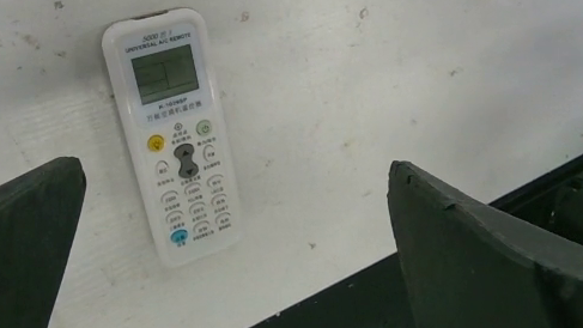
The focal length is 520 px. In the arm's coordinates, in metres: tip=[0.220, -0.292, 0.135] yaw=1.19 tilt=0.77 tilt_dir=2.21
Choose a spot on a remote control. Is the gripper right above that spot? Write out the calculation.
Remote control: pixel (155, 43)
Where the gripper would land: (139, 96)
Offset right in the picture ≈ 0.009 m
Offset up in the picture ≈ 0.024 m
Picture right, in the arm's axes = (cos(yaw), sin(yaw)) = (cos(1.19), sin(1.19)) = (0.372, 0.928)
Picture up, in the arm's axes = (-sin(yaw), cos(yaw)) = (-0.928, 0.372)
Move = offset right × picture right + offset up × picture up = 0.009 × (0.372, 0.928) + 0.024 × (-0.928, 0.372) = (-0.019, 0.017) m
Goal = tip + move = (0.220, -0.292) + (-0.019, 0.017) = (0.201, -0.275) m
Length of the move = √((-0.019)² + 0.017²) = 0.025 m
Lined up (within 0.02 m)? 0.025 ≥ 0.02, so no
